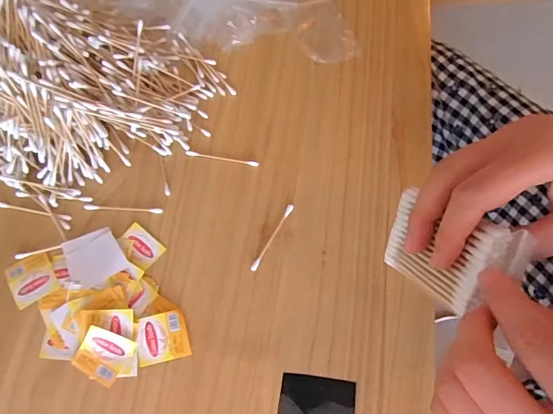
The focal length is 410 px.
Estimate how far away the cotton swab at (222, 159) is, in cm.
39.4
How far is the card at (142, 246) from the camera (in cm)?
36.5
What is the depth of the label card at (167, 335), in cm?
33.8
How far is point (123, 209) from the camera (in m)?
0.372
